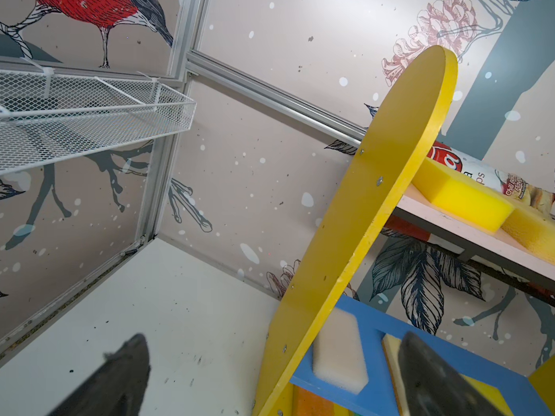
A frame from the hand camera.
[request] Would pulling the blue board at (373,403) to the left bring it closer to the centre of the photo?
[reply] Yes
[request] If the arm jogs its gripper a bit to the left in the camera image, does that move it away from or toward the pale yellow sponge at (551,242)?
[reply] Away from
